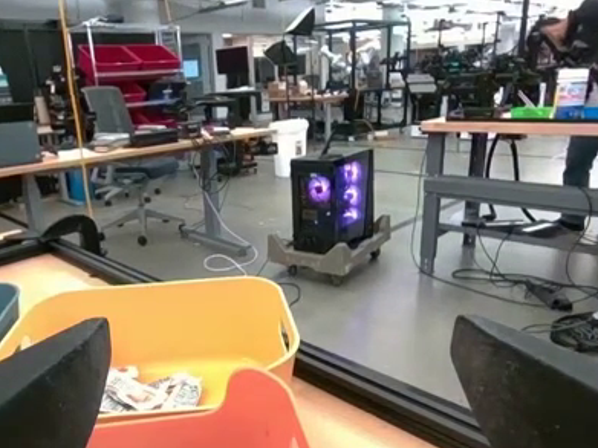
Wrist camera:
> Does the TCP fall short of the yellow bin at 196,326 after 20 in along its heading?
No.
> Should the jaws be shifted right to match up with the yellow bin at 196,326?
No.
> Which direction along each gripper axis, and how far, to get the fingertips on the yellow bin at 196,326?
1.6 in left, 6.5 in down, 11.6 in forward.
